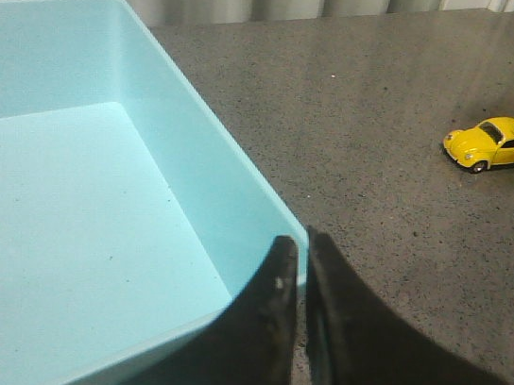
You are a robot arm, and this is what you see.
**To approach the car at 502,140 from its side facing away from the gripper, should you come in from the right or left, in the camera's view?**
Right

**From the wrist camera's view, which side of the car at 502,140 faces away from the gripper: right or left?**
Right

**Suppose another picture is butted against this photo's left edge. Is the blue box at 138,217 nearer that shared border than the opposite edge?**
Yes

